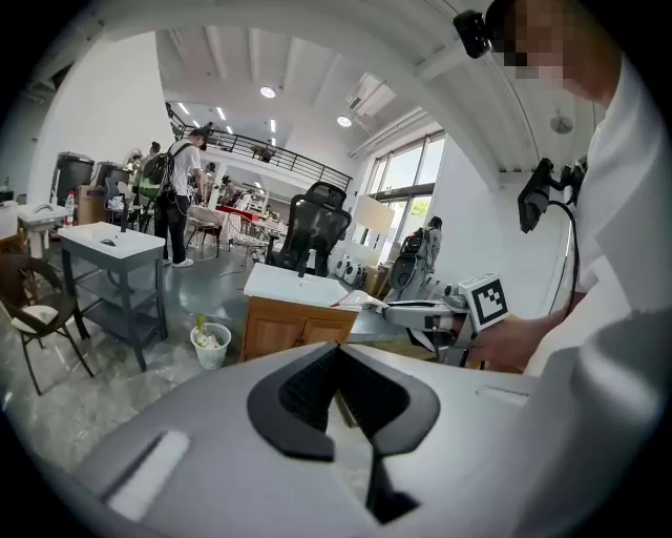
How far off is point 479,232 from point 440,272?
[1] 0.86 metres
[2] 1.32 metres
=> 1
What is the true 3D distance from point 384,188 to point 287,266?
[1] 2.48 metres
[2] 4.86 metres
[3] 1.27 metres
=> 2
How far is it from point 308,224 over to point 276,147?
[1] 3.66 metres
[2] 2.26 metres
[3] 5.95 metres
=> 3
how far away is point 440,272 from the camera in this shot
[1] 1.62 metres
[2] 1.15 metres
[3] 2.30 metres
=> 3
